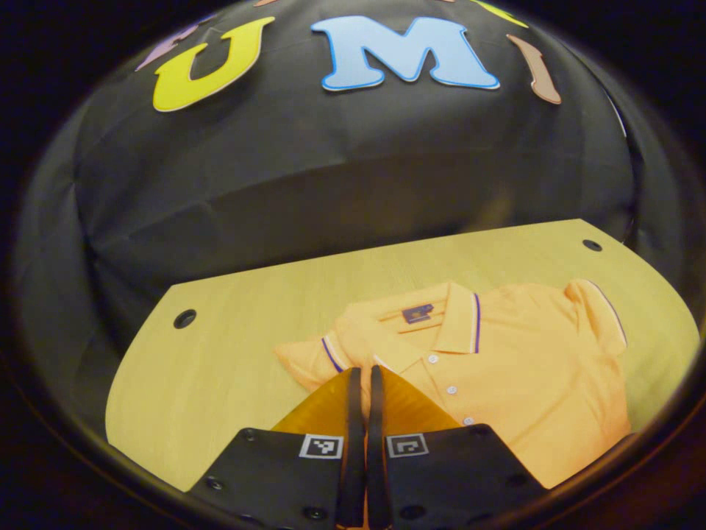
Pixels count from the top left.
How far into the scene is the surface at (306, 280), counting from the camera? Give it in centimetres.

Somewhere near 37.9cm.

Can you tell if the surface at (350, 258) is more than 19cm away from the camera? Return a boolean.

true

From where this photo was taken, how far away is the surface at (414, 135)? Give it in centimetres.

Around 36.7cm.

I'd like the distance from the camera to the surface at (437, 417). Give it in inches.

It's about 2.9in away.

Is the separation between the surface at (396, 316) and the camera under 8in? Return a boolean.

false

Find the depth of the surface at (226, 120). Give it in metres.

That's 0.337m.

